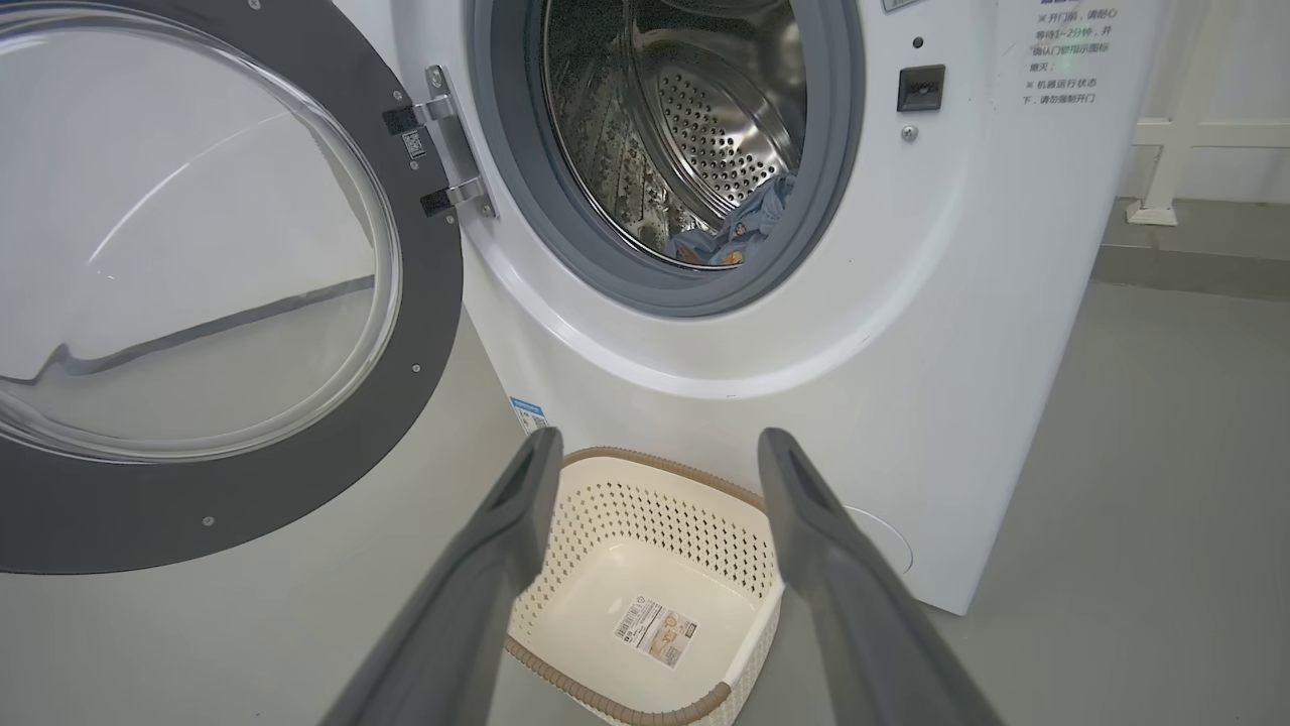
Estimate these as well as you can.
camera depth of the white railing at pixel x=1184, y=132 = 68 centimeters
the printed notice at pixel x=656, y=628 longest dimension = 7 centimeters
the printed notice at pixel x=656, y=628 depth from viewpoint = 50 centimeters
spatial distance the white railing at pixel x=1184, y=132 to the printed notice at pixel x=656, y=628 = 101 centimeters
